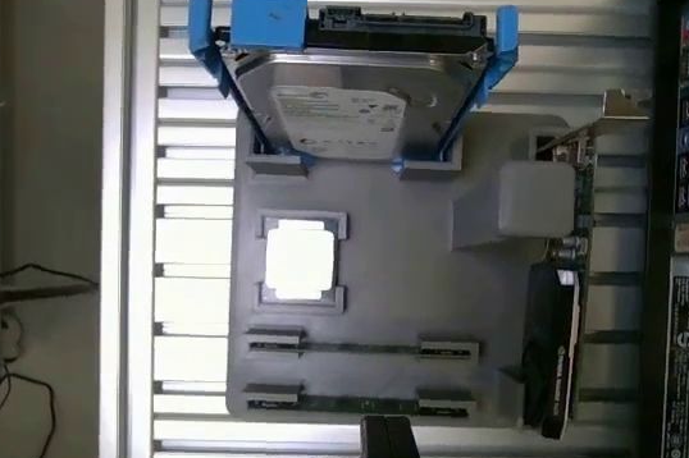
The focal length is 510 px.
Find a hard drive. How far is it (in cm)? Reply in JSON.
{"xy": [356, 104], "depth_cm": 22.2}
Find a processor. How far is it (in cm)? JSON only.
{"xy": [301, 259], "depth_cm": 31.5}
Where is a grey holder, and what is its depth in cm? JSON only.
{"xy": [387, 246], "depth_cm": 32.7}
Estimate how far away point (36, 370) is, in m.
1.233
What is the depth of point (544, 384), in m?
0.267
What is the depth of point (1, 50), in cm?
118.6
